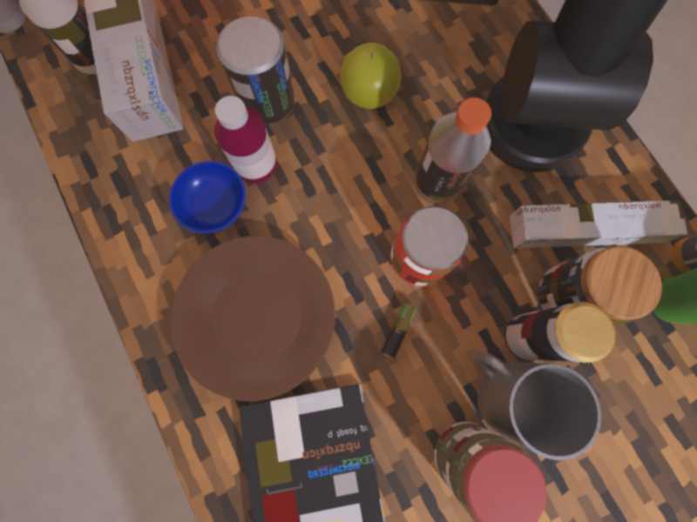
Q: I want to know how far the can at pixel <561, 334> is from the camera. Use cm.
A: Around 37.3 centimetres
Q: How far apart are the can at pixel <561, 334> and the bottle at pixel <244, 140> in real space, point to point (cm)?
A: Around 36.4 centimetres
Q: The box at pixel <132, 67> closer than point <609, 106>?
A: No
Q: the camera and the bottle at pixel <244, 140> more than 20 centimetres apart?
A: Yes
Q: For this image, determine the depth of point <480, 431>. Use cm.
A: Around 41.8 centimetres
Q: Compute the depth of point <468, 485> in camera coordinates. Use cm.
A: Around 35.7 centimetres
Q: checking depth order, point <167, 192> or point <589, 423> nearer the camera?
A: Point <589, 423>
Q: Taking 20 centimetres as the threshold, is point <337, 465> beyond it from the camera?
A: Yes
